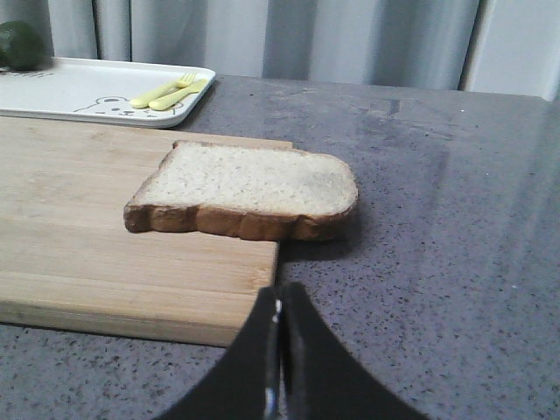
Q1. Please find the distance between the bread near <249, 189> and the gripper's fingertips. A rough figure will do.
A1. around 6in

